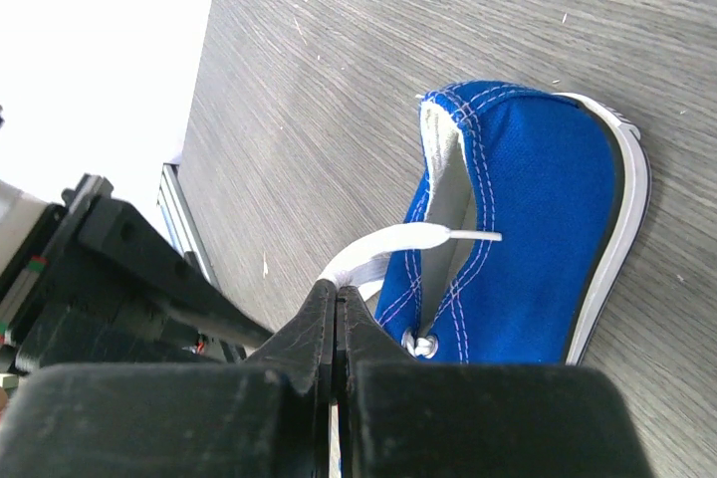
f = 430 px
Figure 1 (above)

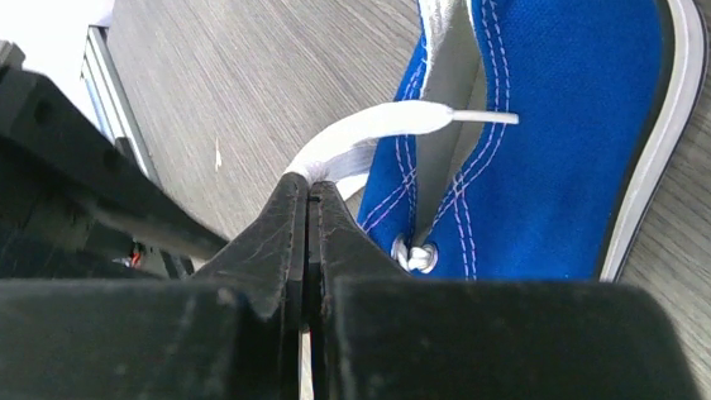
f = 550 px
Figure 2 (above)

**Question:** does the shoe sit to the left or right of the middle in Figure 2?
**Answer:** right

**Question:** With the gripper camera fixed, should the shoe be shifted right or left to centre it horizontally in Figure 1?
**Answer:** left

